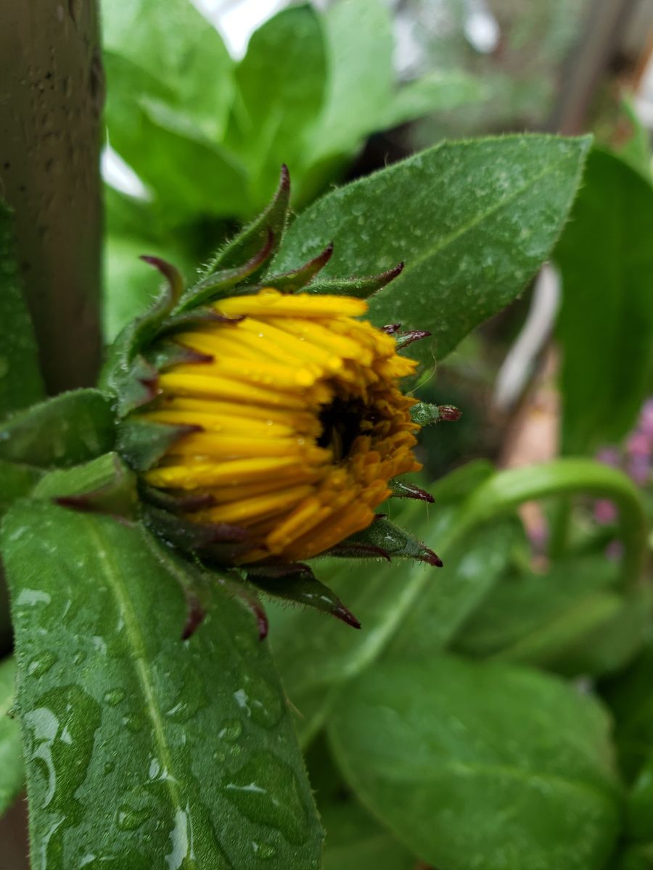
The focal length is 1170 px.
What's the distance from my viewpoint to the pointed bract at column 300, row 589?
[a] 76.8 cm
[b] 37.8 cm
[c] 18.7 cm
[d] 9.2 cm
[d] 9.2 cm
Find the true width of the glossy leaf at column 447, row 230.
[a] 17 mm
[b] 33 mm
[a] 17 mm
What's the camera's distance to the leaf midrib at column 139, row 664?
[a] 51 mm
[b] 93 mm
[b] 93 mm
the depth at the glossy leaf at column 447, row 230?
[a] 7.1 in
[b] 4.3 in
[b] 4.3 in
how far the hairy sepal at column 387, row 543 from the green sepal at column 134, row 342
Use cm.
2.6 cm
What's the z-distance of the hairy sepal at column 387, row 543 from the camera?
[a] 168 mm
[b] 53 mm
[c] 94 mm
[c] 94 mm
